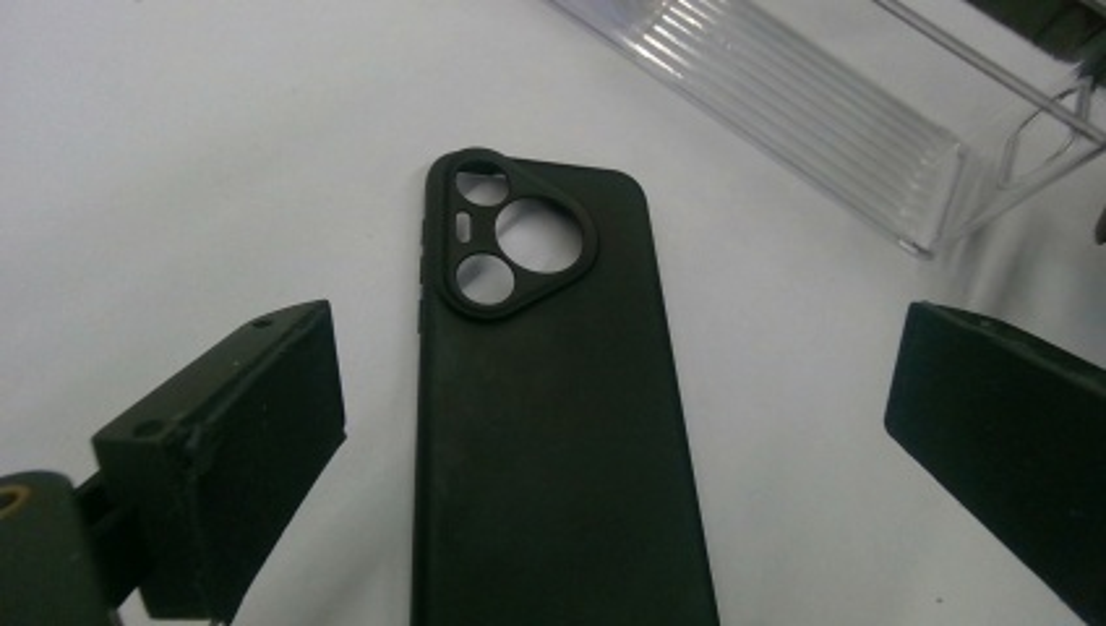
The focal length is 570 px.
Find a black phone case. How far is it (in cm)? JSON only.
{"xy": [559, 525], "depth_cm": 14.6}
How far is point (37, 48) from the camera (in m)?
0.180
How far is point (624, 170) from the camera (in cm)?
21.9
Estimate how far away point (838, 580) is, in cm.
16.8
